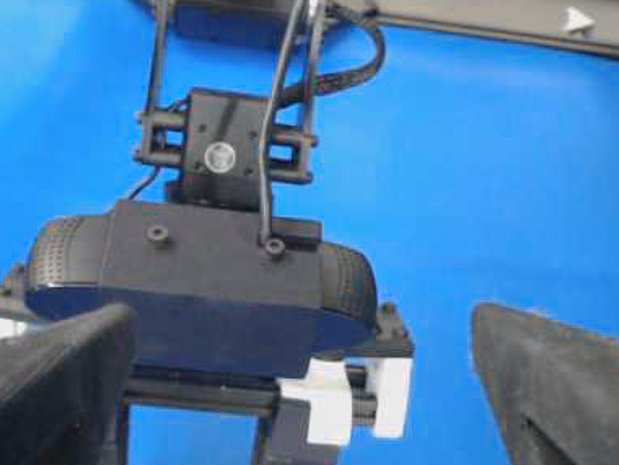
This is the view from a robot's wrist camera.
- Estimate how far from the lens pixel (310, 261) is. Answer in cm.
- Approximately 28.3 centimeters.
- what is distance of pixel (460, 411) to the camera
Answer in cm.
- Pixel (460, 411) sits about 50.8 centimeters away.
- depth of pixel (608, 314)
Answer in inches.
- It's roughly 22.8 inches from the lens.
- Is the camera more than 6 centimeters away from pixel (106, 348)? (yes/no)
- yes
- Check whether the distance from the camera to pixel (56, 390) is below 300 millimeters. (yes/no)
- yes
